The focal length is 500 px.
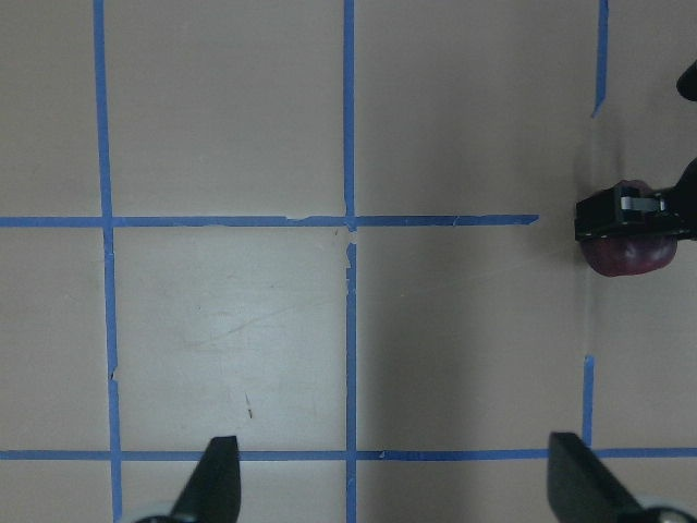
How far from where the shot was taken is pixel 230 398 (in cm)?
51.2

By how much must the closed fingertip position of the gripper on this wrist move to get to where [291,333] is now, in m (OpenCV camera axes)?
(-0.073, 0.013, 0.346)

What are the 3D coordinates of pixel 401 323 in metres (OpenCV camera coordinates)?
(0.050, 0.059, 0.505)

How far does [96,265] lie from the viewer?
50.1 centimetres

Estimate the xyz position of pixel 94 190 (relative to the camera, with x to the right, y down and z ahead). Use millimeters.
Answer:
(-252, -72, 494)

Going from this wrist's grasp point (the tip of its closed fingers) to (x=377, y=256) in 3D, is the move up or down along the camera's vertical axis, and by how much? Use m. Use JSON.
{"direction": "up", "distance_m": 0.064}

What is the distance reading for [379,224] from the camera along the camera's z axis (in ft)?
1.631

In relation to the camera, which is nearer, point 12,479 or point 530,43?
point 530,43

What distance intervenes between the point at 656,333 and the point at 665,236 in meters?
0.128

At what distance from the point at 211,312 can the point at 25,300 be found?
0.186 metres

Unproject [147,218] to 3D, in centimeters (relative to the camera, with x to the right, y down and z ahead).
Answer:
(-20.0, -4.4, 49.7)

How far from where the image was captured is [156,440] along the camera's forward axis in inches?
20.28

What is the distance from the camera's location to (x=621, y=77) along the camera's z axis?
1.591 ft

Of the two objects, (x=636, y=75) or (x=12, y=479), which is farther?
(x=12, y=479)

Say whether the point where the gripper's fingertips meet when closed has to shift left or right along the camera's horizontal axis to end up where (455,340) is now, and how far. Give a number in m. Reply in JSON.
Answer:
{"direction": "right", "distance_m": 0.092}

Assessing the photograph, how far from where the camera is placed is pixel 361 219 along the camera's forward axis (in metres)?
0.497

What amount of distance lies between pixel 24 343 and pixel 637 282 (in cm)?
61.6

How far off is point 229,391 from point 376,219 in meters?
0.228

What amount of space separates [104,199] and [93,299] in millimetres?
99

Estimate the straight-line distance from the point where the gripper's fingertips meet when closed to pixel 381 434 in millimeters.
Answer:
373

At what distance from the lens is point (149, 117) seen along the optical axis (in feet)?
1.604

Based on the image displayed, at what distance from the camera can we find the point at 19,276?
501mm

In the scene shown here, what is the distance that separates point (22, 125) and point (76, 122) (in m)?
0.054

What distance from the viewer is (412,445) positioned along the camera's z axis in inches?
20.28
